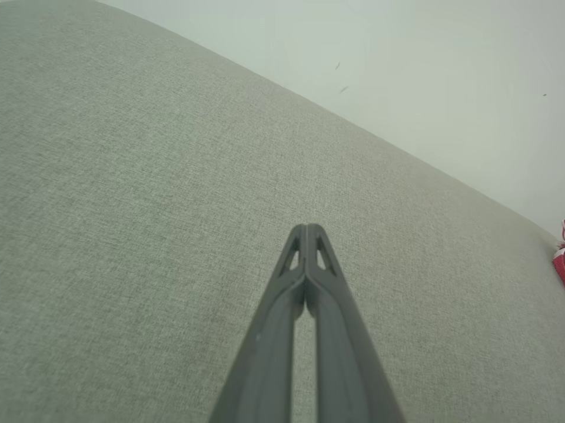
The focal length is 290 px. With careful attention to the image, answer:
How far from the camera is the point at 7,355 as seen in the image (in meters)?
0.12

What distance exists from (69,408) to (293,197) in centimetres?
19.3

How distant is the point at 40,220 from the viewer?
15.9 cm

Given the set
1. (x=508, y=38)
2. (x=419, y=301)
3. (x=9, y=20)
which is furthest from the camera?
(x=508, y=38)

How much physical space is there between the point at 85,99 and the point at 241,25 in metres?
0.37

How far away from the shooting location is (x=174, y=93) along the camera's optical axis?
0.937 feet

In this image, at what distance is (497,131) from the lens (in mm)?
574

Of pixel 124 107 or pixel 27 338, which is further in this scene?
pixel 124 107

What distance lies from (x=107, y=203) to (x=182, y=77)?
0.19m

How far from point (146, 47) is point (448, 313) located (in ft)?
1.38

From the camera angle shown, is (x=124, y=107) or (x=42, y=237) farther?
(x=124, y=107)

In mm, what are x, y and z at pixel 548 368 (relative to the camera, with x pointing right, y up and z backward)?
(265, -157, -243)

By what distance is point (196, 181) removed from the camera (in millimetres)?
219

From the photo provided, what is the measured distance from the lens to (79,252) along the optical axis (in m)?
0.16

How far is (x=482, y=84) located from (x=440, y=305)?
0.51 metres

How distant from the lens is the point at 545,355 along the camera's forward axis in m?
0.25

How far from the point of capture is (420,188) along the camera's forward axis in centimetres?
36.5

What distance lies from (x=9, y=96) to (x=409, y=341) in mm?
341

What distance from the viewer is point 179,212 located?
196 millimetres

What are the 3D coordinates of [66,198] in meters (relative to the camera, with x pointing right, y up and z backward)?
(-0.127, 0.008, -0.173)

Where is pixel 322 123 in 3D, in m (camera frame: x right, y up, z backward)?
(0.056, 0.121, -0.383)

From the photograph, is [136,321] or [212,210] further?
[212,210]

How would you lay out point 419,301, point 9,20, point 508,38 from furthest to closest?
point 508,38 → point 9,20 → point 419,301
